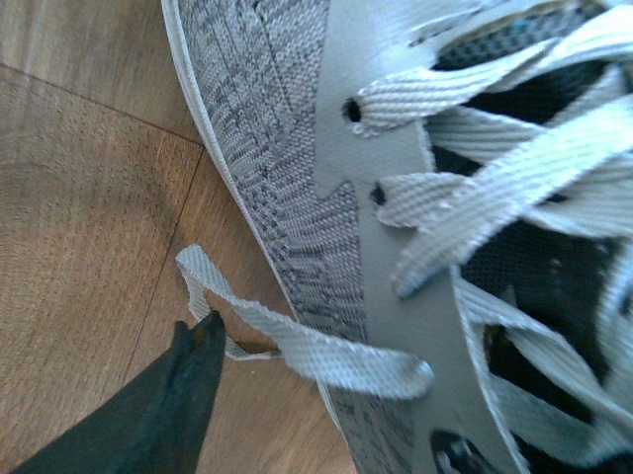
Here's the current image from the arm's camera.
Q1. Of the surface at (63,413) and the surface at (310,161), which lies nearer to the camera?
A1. the surface at (310,161)

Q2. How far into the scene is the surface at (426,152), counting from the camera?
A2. approx. 6.3 centimeters

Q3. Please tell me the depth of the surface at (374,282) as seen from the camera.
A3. approx. 7.2 centimeters

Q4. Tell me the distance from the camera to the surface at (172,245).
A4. approx. 13.4 centimeters

